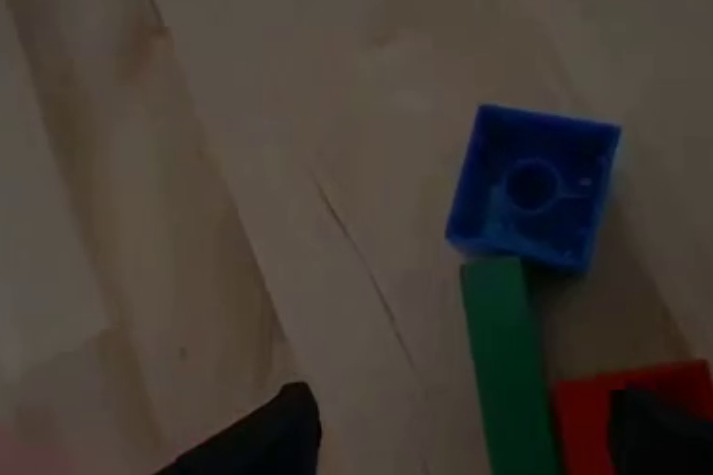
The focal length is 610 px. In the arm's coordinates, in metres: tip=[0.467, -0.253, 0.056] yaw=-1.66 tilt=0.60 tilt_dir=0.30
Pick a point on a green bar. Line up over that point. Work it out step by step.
Green bar: pixel (522, 439)
Spot straight below the gripper: (490, 421)
Offset right in the picture ≈ 0.007 m
Offset up in the picture ≈ -0.003 m
Picture right, in the arm's axes = (cos(yaw), sin(yaw)) = (cos(-1.66), sin(-1.66)) = (-0.089, -0.996)
Picture up, in the arm's axes = (-sin(yaw), cos(yaw)) = (0.996, -0.089)
Move = offset right × picture right + offset up × picture up = 0.007 × (-0.089, -0.996) + (-0.003) × (0.996, -0.089) = (-0.004, -0.007) m
New position = tip + move = (0.467, -0.253) + (-0.004, -0.007) = (0.463, -0.260) m
Length of the move = √((-0.004)² + (-0.007)²) = 0.008 m
Lined up already (within 0.02 m)? 0.008 < 0.02, so yes
